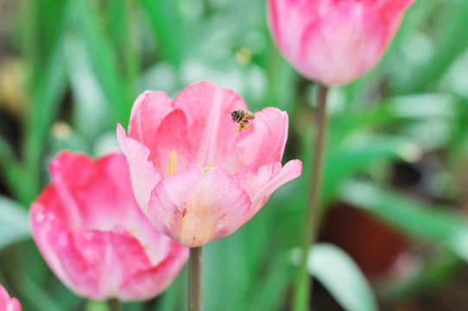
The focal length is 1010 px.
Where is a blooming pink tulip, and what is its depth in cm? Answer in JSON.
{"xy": [204, 161], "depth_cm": 45.7}
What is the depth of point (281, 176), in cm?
41.0
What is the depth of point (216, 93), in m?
0.451
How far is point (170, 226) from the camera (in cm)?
41.2
